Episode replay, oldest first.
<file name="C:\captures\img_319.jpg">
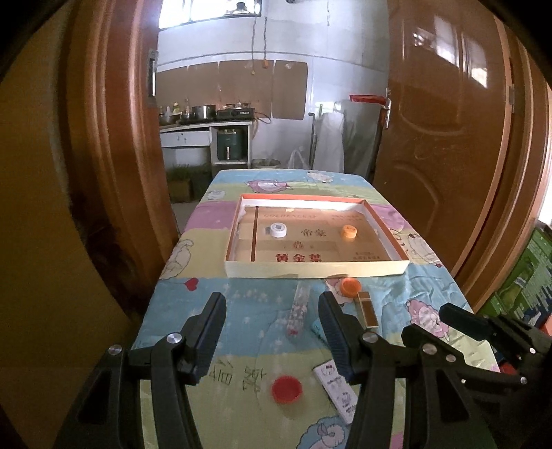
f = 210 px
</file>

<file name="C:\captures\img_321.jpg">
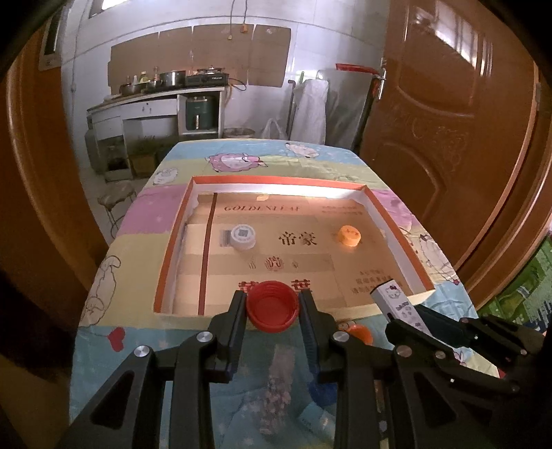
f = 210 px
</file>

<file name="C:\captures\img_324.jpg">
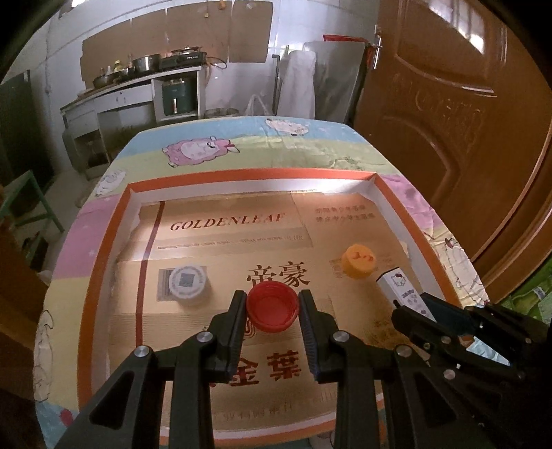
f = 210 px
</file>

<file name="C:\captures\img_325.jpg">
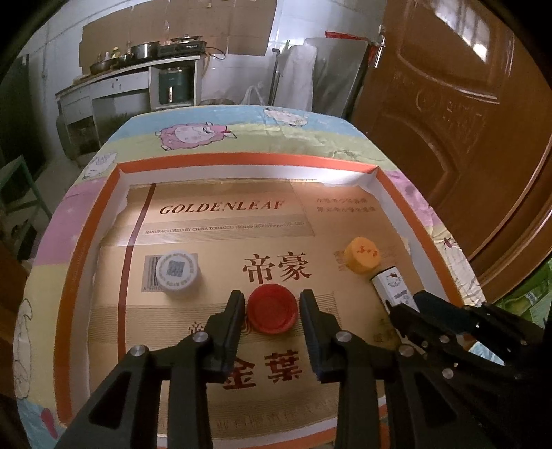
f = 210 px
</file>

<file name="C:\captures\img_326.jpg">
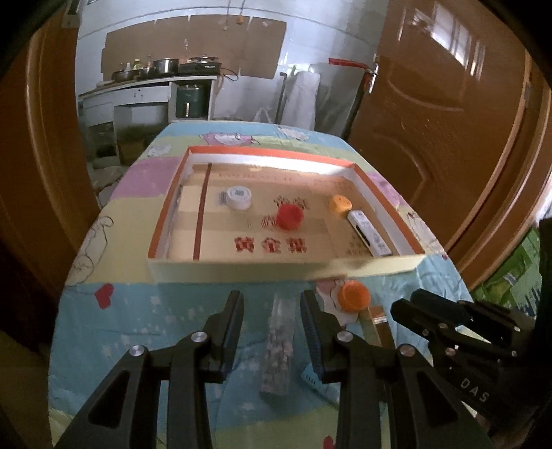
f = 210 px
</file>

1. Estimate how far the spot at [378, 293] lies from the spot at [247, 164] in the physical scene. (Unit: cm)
27.2 cm
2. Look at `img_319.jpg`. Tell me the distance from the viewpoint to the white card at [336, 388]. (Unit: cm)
17.1 cm
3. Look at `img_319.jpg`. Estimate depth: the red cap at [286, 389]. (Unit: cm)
17.3 cm
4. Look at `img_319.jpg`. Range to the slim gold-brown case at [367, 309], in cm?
24.7 cm
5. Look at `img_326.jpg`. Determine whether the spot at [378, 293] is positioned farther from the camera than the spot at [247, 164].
No
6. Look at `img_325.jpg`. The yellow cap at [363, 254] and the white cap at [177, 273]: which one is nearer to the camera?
The white cap
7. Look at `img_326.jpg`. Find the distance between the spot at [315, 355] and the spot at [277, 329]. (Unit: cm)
7.1 cm
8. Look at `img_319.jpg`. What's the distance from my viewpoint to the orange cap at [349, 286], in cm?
28.7 cm
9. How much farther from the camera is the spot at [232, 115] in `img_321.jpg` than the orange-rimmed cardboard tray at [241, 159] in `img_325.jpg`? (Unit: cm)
151.5 cm
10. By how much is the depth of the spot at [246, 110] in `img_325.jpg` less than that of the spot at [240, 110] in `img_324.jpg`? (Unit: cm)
124.4 cm
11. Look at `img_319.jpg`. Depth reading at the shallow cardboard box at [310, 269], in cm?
30.1 cm
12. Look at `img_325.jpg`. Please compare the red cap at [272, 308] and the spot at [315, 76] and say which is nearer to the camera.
The red cap at [272, 308]
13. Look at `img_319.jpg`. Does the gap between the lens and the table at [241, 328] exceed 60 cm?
No
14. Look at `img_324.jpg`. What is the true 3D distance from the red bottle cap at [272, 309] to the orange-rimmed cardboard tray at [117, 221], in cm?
16.8 cm
